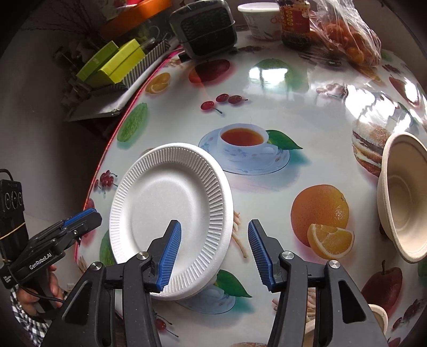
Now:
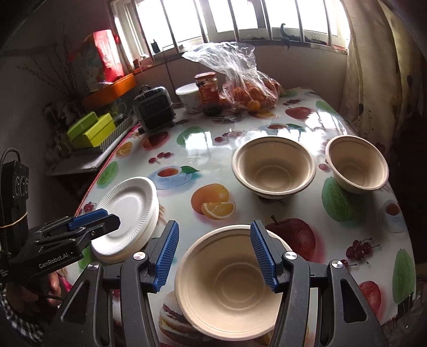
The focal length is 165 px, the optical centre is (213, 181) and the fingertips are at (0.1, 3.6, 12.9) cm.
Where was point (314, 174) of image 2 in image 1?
out of view
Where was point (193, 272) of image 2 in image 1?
out of view
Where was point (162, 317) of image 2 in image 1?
out of view
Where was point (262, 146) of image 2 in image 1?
[402, 147]
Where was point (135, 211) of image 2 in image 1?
[185, 213]
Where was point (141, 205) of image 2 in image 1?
[195, 203]
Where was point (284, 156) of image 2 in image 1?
[416, 172]
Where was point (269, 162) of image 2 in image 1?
[399, 171]
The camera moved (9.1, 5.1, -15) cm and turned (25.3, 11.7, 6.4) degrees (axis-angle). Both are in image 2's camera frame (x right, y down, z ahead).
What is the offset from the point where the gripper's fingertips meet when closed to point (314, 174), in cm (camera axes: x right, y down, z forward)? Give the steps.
In image 1: out of view, so can't triangulate
Depth by eye ~ 20.0 cm
Right of the camera ~ 14.2 cm
Down from the camera ~ -1.0 cm
Offset = (right, down, depth) - fingertips = (14.2, -1.0, 20.0) - (0.1, 3.6, 12.9) = (14.1, -4.6, 7.1) cm
Between the fingers? no
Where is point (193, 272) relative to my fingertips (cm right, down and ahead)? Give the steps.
In image 1: out of view, so can't triangulate
Depth by eye ~ 16.8 cm
Right of the camera ~ -2.3 cm
Down from the camera ~ 10.5 cm
Offset = (right, down, depth) - fingertips = (-2.3, 10.5, 16.8) - (0.1, 3.6, 12.9) = (-2.4, 6.9, 3.9) cm
Between the fingers? no
